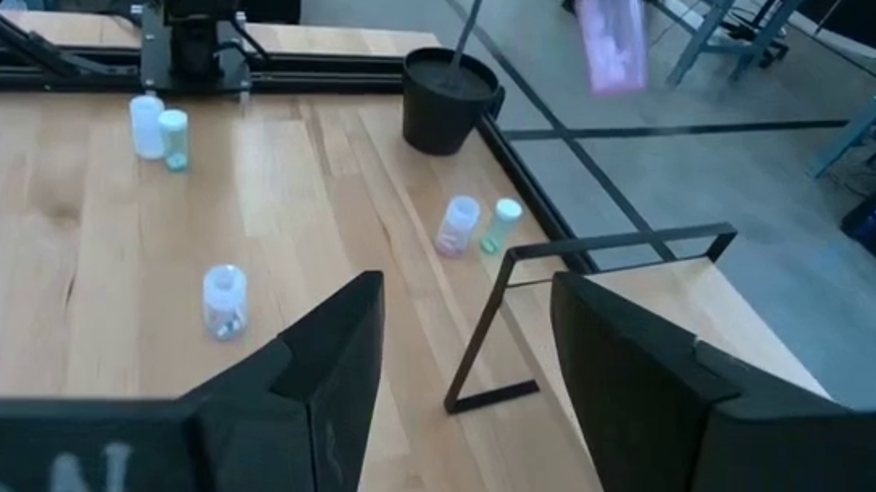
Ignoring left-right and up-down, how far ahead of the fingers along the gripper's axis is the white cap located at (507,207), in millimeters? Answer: 412 mm.
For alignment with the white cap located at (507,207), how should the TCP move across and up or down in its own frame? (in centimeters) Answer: Right: 8.3 cm, then down: 12.8 cm.
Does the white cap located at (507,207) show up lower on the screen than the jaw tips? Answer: No.
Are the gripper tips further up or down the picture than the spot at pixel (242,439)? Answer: Up.
